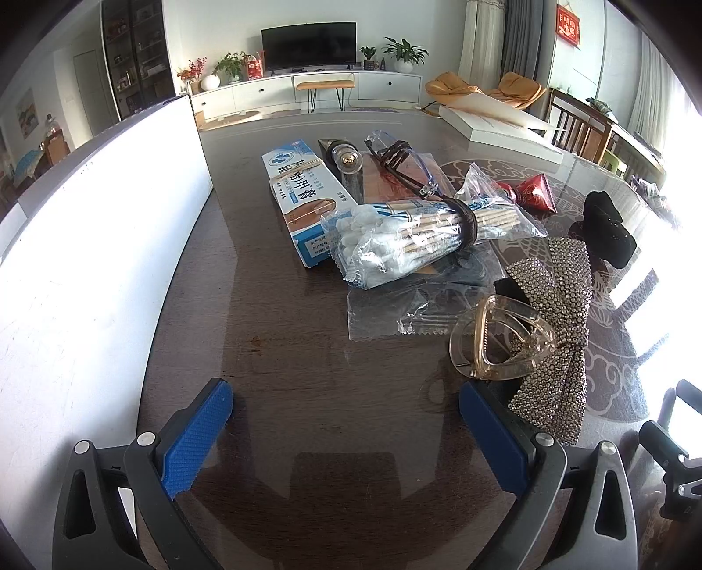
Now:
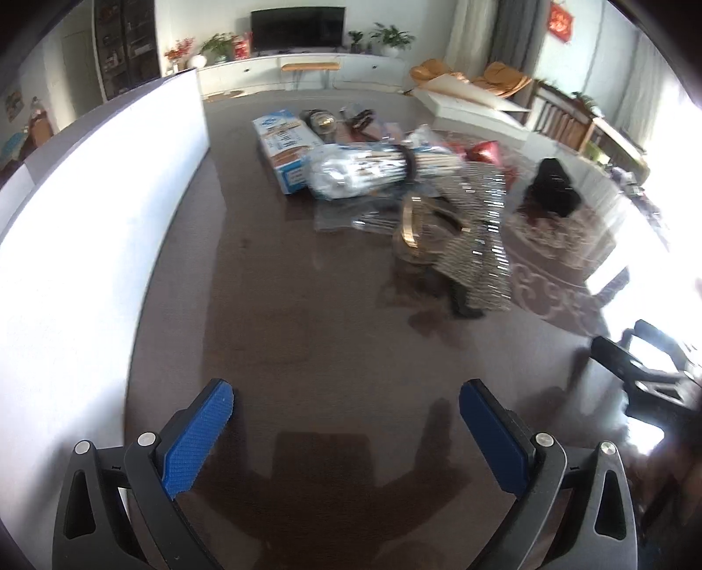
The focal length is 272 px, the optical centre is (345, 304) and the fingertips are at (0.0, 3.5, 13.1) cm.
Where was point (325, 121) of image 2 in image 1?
[350, 158]
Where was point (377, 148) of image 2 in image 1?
[427, 210]
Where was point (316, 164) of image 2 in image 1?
[345, 234]
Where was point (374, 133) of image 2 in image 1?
[411, 174]
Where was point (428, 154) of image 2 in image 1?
[486, 210]
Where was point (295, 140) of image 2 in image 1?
[314, 189]
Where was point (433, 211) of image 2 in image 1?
[508, 317]
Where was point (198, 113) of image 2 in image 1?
[196, 148]
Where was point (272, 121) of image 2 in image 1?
[284, 158]
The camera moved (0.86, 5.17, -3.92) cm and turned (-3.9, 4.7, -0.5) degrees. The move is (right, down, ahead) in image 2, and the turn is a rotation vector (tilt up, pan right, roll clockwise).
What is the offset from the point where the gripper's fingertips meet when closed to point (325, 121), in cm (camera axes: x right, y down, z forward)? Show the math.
Match in image 1: (350, 158)
Lens distortion: too large to triangulate
Estimated depth ≈ 22.9 cm
Right of the camera ≈ -2.0 cm
Down from the camera ≈ -18.5 cm
From the fingertips = (right, down, depth) - fingertips = (-2.0, -18.5, 22.9) - (0.0, 3.5, 13.1) = (-2.0, -22.0, 9.8) cm
If I closed now, would that point be between the fingertips? no
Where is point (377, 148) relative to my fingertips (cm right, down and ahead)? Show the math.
Match in image 1: (427, 210)
Lens distortion: too large to triangulate
Estimated depth ≈ 16.4 cm
Right of the camera ≈ 2.3 cm
Down from the camera ≈ -10.8 cm
From the fingertips = (right, down, depth) - fingertips = (2.3, -10.8, 16.4) - (0.0, 3.5, 13.1) = (2.3, -14.3, 3.3) cm
If I closed now, would that point be between the fingertips? no
